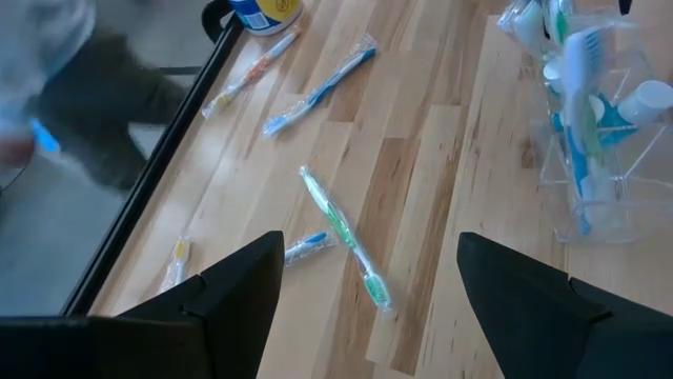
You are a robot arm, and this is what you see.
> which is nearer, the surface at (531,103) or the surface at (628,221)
surface at (628,221)
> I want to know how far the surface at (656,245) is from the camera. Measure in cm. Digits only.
26.3
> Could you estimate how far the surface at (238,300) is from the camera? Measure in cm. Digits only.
7.1
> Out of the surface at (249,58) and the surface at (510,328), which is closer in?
surface at (510,328)
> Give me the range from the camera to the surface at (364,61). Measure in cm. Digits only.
46.6
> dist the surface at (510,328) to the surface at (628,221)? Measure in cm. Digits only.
28.0
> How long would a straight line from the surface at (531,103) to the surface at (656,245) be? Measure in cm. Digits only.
16.9
